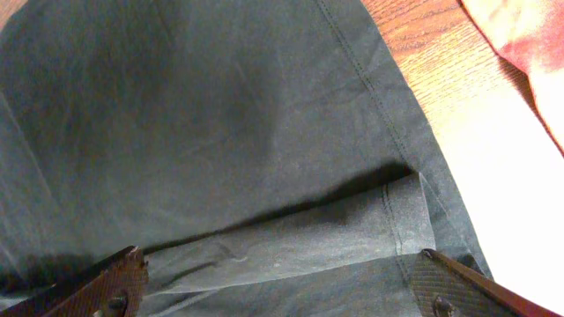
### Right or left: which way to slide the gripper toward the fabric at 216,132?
Left.

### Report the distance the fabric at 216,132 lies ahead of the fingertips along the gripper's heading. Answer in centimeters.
15.1cm.

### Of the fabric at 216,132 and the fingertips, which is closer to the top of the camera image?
The fabric at 216,132.

